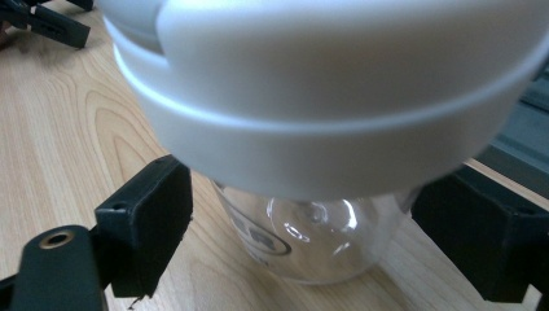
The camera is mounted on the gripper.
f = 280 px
Estimate the distance from the camera to the spot at pixel (130,237). 6.2 cm
Is it the spot at pixel (466,228) or the spot at pixel (535,153) that's farther from the camera? the spot at pixel (535,153)
Which object, the spot at pixel (48,18) or the spot at pixel (143,112), has more distance to the camera? the spot at pixel (48,18)
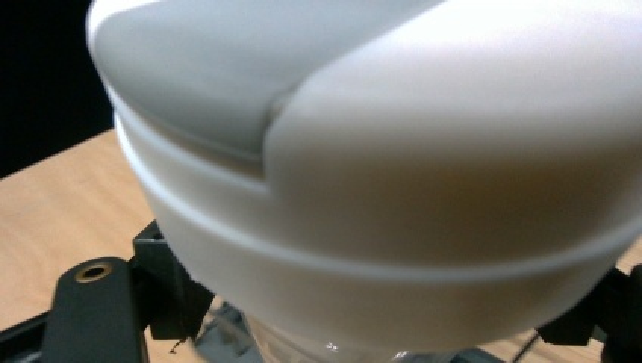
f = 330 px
Estimate the distance from the camera to the wooden table at pixel (59,204). 35.4 cm
Is it the spot at pixel (126,180) or the spot at pixel (37,227) that's farther from the camera? the spot at pixel (126,180)
Which object, the spot at pixel (65,191) or the spot at pixel (129,239), has more distance to the camera? the spot at pixel (65,191)
